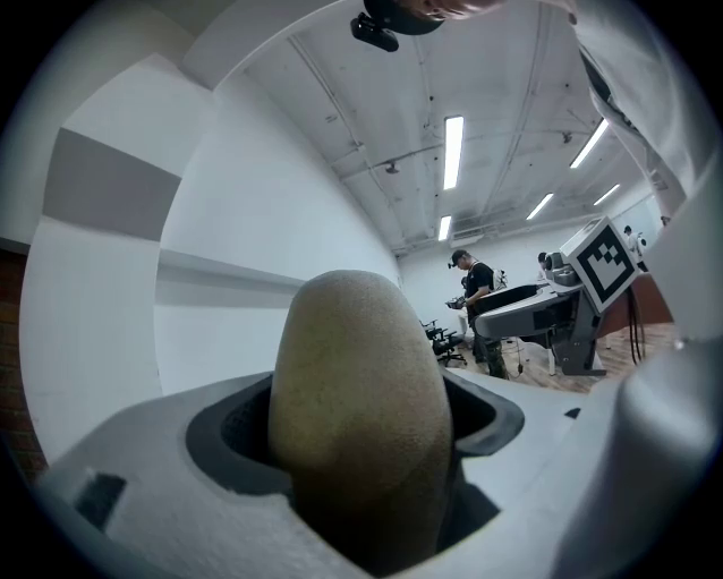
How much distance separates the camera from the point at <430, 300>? Around 4.69 m.
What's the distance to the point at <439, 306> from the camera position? Around 4.55 m.
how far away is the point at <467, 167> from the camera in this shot Around 2.46 m.
